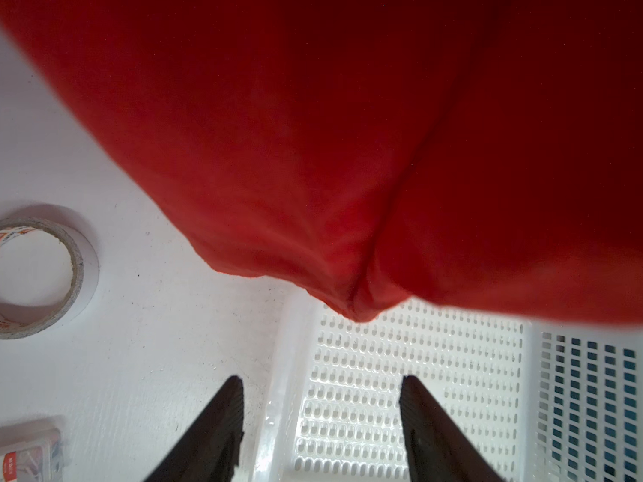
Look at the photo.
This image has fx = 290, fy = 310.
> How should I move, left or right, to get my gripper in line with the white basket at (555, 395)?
Right!
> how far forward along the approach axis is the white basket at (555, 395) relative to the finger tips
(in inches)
Approx. 5.8 in.
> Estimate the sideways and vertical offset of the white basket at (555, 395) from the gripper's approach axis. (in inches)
Right 10.3 in / down 8.2 in.
